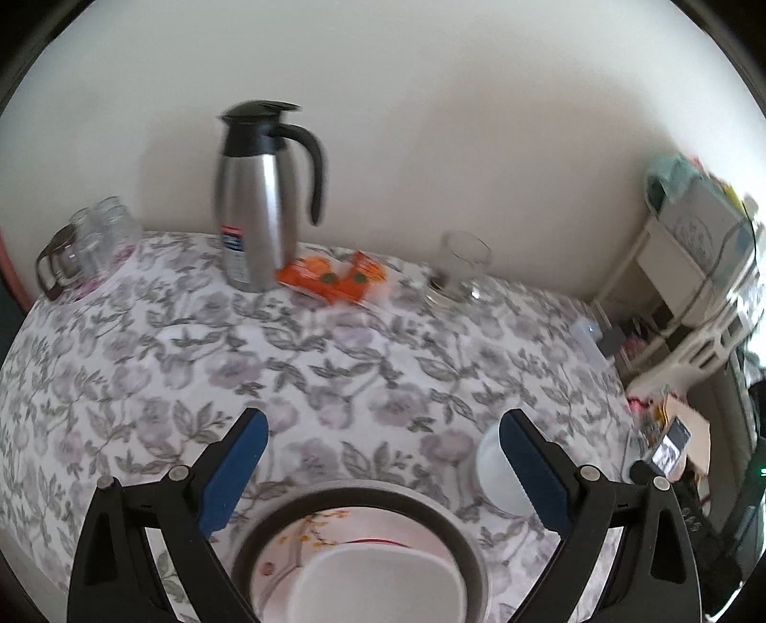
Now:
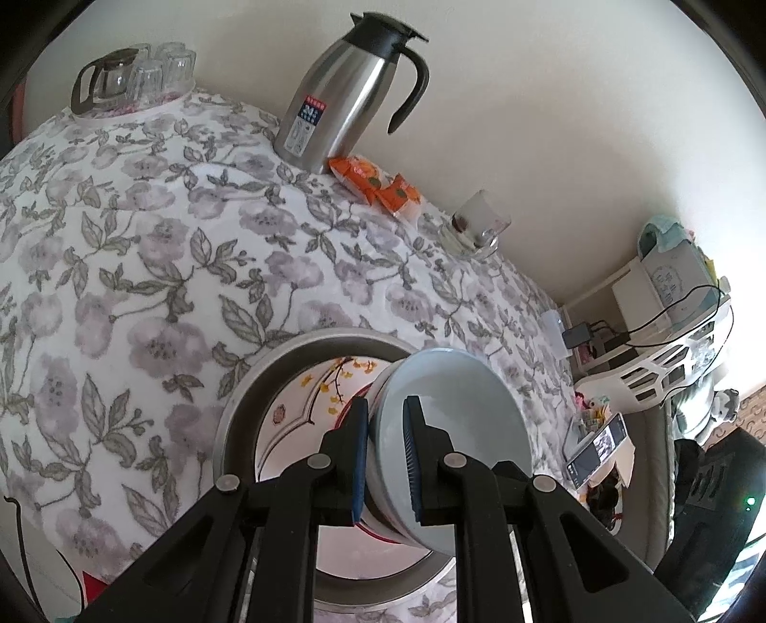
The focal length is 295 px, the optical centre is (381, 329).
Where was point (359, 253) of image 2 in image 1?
[331, 368]
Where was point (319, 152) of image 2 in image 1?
[265, 269]
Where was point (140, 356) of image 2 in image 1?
hidden
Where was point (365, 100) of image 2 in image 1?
[276, 199]
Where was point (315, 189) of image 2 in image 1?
[274, 311]
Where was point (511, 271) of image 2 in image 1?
[520, 294]
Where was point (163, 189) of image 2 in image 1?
[140, 367]
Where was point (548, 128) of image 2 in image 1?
[493, 122]
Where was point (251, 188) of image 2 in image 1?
[211, 339]
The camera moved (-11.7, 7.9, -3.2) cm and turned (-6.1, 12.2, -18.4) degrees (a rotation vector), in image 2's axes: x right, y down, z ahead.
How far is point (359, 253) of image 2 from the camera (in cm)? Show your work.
In image 1: (331, 368)
Lens distortion: small
Without the rotation = (331, 368) rotated by (6.1, -12.2, 18.4) degrees = (259, 309)
Shift in x = 259 − 359 = -100 px
Pixels from centre = 259 − 381 = -122 px
Depth = (focal length × move right − pixels from centre × move ahead) / shift = (295 × (-11.7) − (-122) × (-3.2)) / (-100) = (-3451.5 − 390.4) / (-100) = -3841.9 / (-100) = 38.4 cm
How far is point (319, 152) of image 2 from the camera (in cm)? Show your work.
In image 1: (265, 269)
Lens distortion: too large to triangulate
Depth ≈ 37.8 cm
